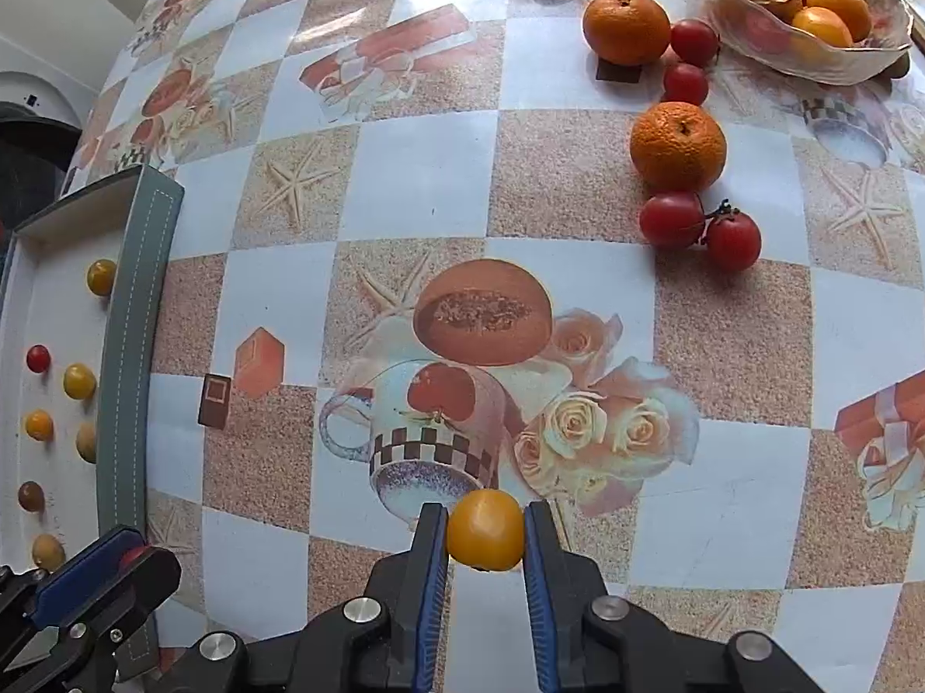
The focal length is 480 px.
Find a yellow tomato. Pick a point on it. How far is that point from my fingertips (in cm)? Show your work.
Where the fingertips would meet: pixel (486, 530), depth ~ 12.9 cm
Yellow tomato: pixel (487, 521), depth ~ 10.9 cm
Forward = object depth - fingertip depth = 10.9 - 12.9 = -2.0 cm
Right of the fingertips ~ 0.0 cm
Down from the fingertips ~ -0.8 cm
Total distance = sqrt(forward**2 + right**2 + down**2) = sqrt((-2.0)**2 + 0.0**2 + (-0.8)**2) = 2.2 cm
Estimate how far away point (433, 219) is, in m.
0.184
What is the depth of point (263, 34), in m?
0.217
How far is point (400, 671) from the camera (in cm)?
6.5
